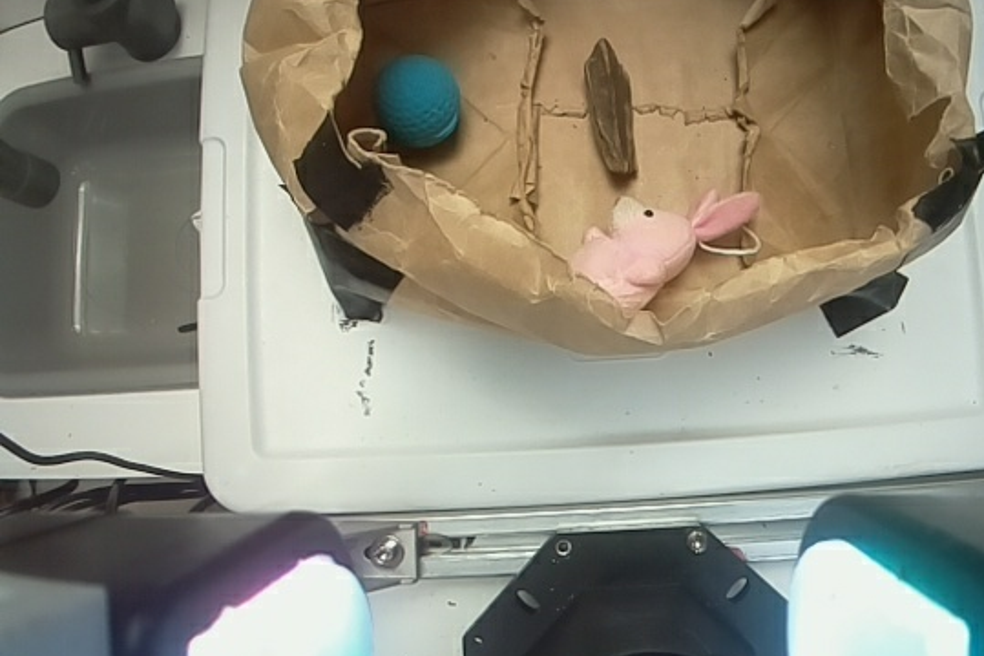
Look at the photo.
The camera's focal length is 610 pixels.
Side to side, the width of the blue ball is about 4 centimeters.
